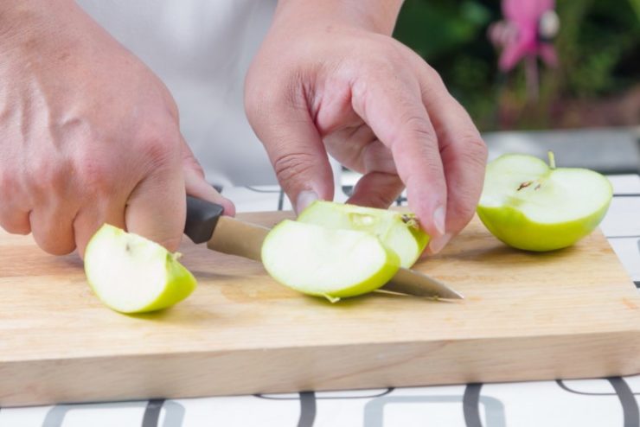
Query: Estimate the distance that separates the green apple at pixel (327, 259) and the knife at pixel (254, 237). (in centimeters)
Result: About 6.3 centimeters.
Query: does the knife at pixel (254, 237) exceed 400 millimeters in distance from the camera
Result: yes
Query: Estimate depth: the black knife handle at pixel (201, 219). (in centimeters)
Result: 82.4 centimeters or so.
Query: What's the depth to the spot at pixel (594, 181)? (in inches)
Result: That's 33.5 inches.
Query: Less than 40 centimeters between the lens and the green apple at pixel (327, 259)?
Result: no
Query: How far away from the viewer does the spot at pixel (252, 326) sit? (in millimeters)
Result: 757 millimeters.
